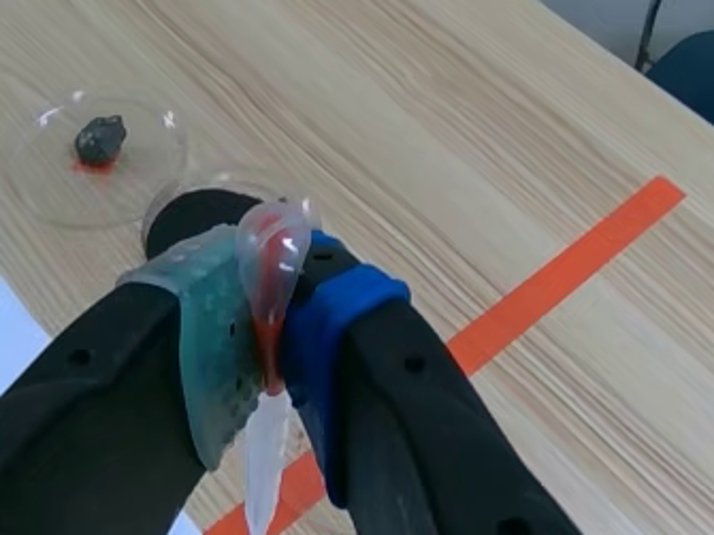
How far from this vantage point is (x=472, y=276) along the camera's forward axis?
431 mm

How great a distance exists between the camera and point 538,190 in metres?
0.469

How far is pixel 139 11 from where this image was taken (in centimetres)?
51.3

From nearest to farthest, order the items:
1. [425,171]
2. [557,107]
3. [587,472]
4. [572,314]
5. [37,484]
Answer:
[37,484], [587,472], [572,314], [425,171], [557,107]

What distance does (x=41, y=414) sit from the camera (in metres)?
0.078

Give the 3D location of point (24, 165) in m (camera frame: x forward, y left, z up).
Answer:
(0.434, 0.175, 0.054)

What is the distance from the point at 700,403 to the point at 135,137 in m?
0.323

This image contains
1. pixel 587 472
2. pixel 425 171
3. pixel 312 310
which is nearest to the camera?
pixel 312 310

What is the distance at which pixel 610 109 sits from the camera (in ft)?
1.688

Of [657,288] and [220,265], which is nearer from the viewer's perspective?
[220,265]

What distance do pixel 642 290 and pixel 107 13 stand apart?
1.162ft

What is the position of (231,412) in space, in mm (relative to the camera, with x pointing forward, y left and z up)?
(115, 17, -20)

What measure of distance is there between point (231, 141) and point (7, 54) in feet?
0.475

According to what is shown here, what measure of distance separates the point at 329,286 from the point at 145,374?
0.026 m

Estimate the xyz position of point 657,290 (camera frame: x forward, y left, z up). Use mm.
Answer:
(441, -158, -12)

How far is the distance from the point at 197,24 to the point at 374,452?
466 millimetres

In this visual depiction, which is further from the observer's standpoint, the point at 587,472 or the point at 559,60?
the point at 559,60

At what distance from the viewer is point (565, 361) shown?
0.410 meters

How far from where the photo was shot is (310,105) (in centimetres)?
48.4

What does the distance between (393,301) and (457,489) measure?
0.035 m

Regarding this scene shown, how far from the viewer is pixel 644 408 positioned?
40.1 centimetres

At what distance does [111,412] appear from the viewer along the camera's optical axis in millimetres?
86

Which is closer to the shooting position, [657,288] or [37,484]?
[37,484]
